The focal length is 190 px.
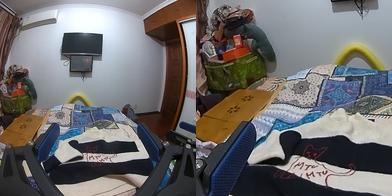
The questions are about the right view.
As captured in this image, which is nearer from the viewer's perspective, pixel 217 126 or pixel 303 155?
pixel 303 155

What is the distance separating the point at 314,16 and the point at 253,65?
30.68 inches

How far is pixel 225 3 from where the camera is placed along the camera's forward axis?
2028mm

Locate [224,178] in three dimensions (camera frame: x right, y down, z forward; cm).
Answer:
(-3.5, 4.0, 8.3)

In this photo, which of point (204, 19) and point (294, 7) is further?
point (204, 19)

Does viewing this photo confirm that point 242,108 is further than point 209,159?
Yes

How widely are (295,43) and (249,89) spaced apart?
33.53 inches

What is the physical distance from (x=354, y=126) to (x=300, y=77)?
59.3 centimetres

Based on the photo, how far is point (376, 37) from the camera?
1.505 meters

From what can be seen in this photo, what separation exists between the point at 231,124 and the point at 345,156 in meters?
0.628

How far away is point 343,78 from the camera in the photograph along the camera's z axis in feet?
3.163

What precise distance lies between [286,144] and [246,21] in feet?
5.601

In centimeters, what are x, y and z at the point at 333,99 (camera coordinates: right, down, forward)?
(17.6, 0.8, 83.4)

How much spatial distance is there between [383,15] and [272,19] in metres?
1.119

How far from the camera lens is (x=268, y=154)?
0.443 m

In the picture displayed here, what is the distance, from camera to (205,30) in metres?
2.020

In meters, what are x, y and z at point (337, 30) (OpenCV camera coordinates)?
(0.393, -0.616, 1.629)

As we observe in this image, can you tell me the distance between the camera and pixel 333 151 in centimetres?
44.9

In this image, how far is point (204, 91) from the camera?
189.6cm

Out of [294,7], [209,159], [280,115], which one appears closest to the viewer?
[209,159]

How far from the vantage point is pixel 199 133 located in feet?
2.785

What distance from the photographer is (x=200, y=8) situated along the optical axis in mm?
1908

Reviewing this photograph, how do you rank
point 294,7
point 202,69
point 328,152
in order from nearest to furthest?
point 328,152 → point 294,7 → point 202,69
